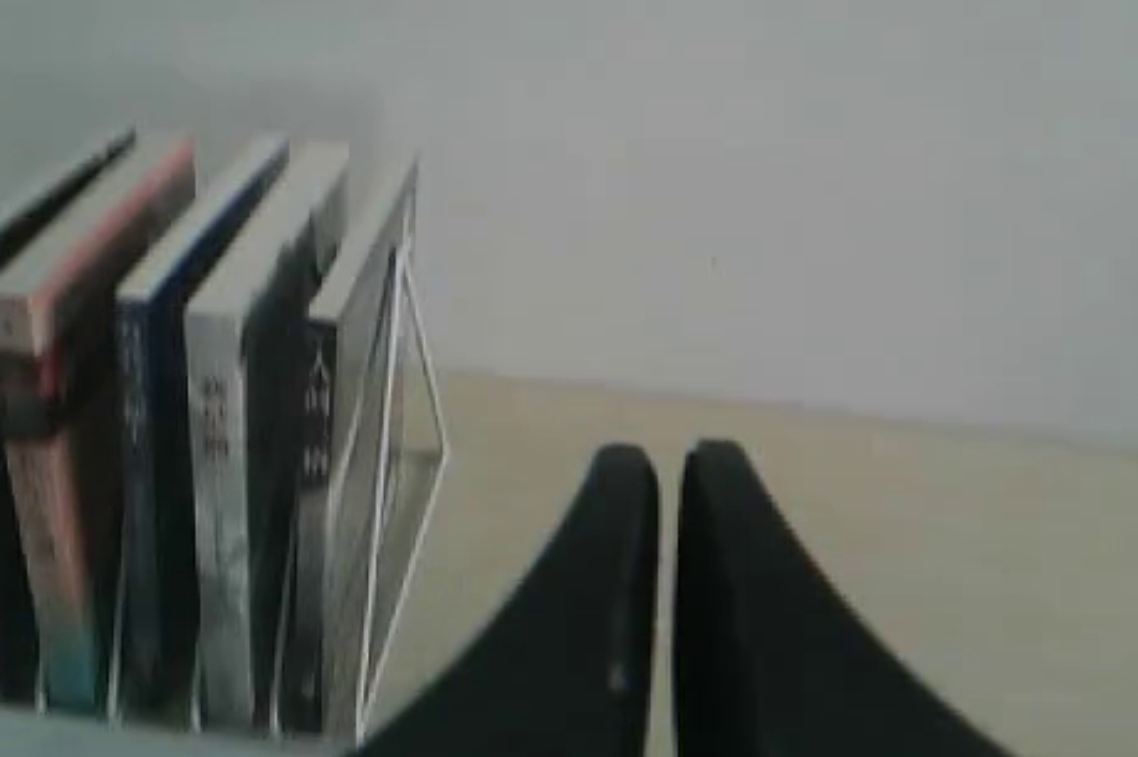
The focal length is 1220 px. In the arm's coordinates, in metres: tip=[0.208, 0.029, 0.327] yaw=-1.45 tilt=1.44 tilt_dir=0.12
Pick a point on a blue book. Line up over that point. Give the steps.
Blue book: pixel (157, 406)
Going straight down, the gripper lands: below the picture
Error right in the picture ~ -0.172 m
Error up in the picture ~ 0.256 m
Picture right, in the arm's axes = (cos(yaw), sin(yaw)) = (cos(-1.45), sin(-1.45)) = (0.121, -0.993)
Picture up, in the arm's axes = (-sin(yaw), cos(yaw)) = (0.993, 0.121)
Move = error right * picture right + error up * picture up = -0.172 * (0.121, -0.993) + 0.256 * (0.993, 0.121) = (0.233, 0.202) m
Target = tip + move = (0.208, 0.029) + (0.233, 0.202) = (0.441, 0.231) m
Length of the move = sqrt(0.233**2 + 0.202**2) = 0.308 m
Already lined up (within 0.02 m)? 0.308 >= 0.02, so no
